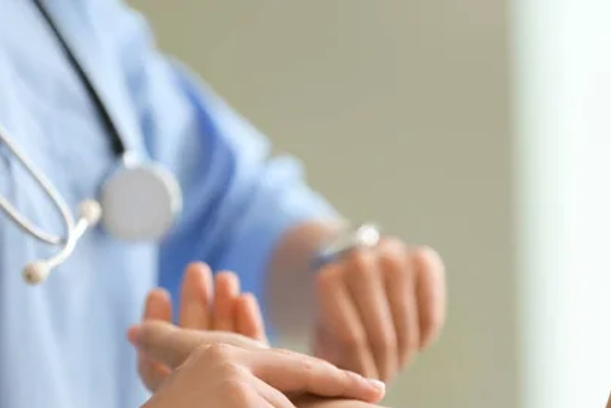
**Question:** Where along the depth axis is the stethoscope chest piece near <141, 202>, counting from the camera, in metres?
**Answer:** The camera is 0.891 metres from the stethoscope chest piece near <141, 202>.

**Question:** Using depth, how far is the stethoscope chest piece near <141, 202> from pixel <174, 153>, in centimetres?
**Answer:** Somewhere around 13.9 centimetres.

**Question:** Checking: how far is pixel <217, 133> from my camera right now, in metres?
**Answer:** Roughly 1.035 metres from the viewpoint.

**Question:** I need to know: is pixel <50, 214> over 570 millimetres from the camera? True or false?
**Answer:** true

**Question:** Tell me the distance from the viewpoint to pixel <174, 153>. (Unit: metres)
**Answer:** Maybe 1.024 metres.

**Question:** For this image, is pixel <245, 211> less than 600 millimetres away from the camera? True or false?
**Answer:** false

